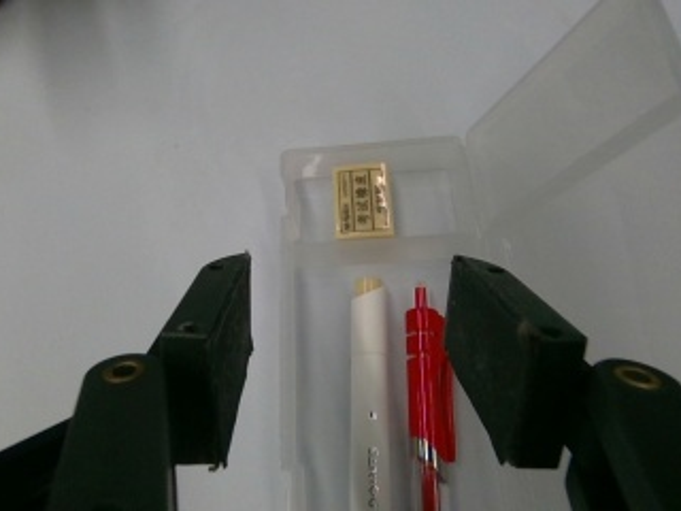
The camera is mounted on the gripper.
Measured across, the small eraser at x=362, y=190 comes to 2.1 cm.
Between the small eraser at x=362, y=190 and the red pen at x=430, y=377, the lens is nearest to the red pen.
